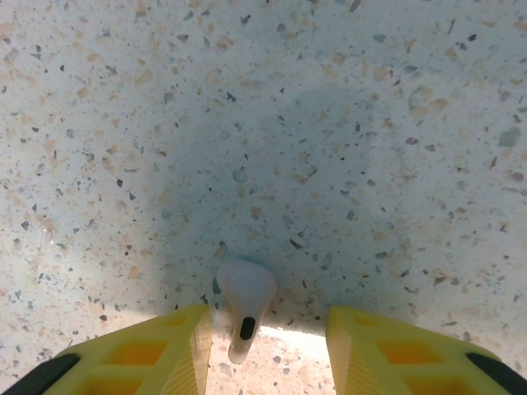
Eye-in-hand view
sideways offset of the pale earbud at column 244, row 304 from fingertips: left 0.7 cm
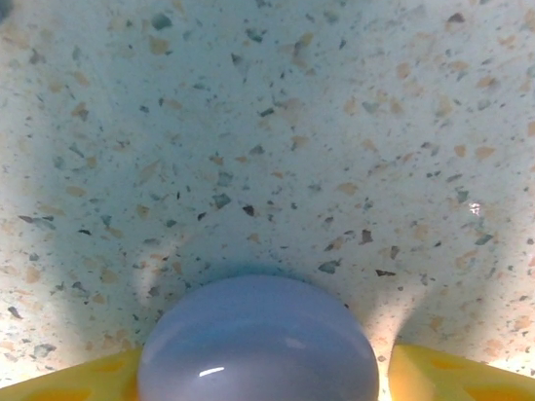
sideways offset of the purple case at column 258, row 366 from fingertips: left 0.3 cm
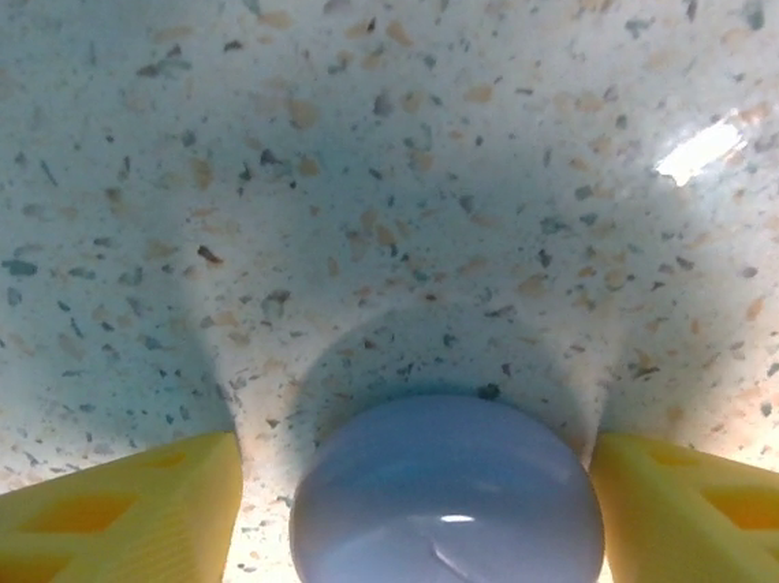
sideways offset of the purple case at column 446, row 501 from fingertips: right 0.4 cm
